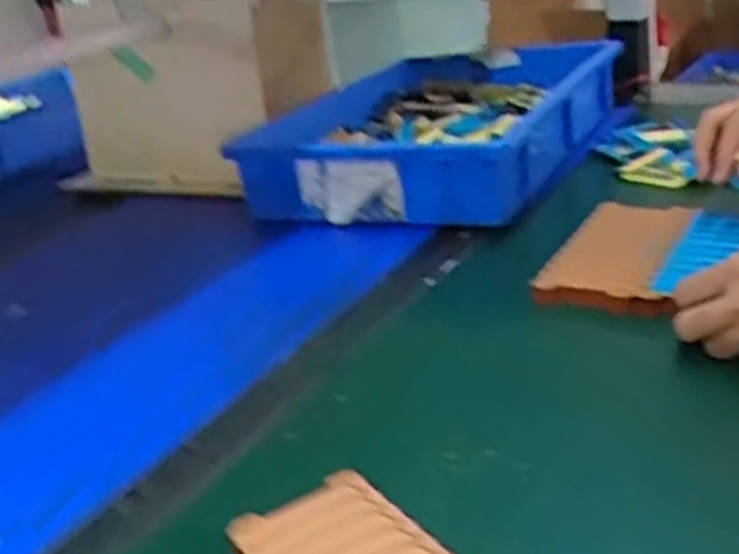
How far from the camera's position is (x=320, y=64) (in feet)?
3.679

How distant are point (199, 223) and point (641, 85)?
23.40 inches

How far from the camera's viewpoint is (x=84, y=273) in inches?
35.00

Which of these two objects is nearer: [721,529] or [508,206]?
[721,529]

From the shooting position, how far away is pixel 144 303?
0.843 m

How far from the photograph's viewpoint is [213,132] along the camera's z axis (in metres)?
1.002

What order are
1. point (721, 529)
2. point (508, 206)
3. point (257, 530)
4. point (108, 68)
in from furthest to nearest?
point (108, 68) > point (508, 206) > point (721, 529) > point (257, 530)

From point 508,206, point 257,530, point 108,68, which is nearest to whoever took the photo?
point 257,530

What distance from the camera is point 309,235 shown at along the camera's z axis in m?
0.862

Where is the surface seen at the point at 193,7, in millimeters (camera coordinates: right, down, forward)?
(-172, -264, 954)

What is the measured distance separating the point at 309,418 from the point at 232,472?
0.193 feet

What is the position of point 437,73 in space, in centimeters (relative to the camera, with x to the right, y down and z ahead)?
(8.4, -25.5, 120.8)

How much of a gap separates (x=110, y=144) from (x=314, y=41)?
9.96 inches

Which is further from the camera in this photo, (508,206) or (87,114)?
(87,114)

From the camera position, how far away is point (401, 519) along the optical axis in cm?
46.3

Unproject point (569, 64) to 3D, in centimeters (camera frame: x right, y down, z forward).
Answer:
(22.9, -24.4, 110.6)

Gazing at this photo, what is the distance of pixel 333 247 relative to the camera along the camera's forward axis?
2.791 feet

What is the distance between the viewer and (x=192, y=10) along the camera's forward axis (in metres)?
0.955

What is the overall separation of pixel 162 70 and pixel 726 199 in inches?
22.43

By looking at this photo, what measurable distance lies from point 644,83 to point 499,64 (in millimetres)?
191

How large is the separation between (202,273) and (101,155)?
0.940 feet

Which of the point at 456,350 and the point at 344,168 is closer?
the point at 456,350

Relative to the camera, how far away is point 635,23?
1.162 meters
